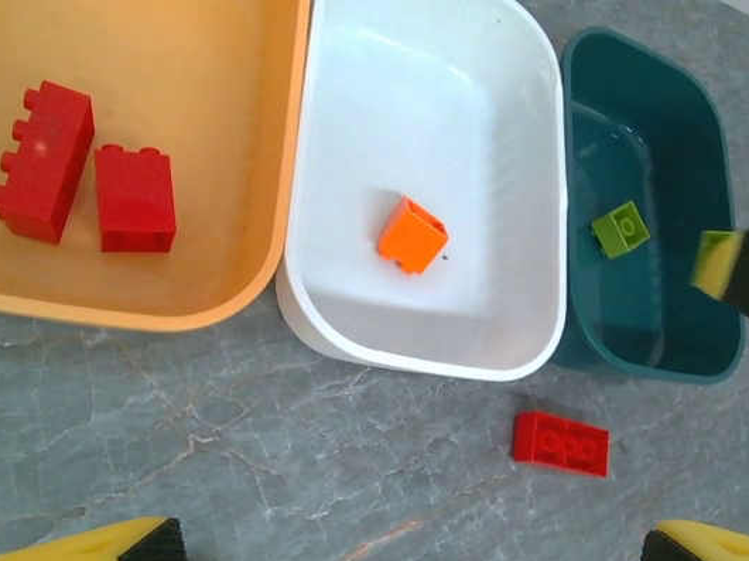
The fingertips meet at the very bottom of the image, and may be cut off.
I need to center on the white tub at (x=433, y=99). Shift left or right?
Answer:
Right.
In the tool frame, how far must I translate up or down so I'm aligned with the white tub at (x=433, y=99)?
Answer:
Up 5.5 cm.
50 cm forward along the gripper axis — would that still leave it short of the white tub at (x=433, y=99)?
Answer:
No.
